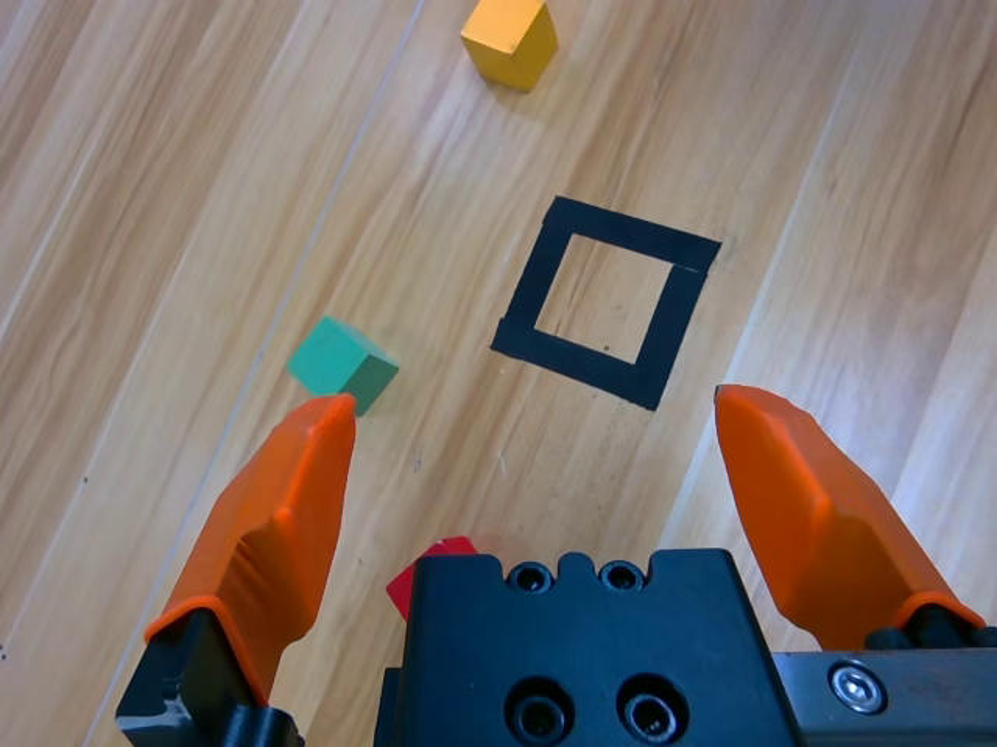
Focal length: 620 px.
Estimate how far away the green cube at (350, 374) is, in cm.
36.4
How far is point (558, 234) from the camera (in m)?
0.368
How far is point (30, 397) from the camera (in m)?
0.473
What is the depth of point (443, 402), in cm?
37.0
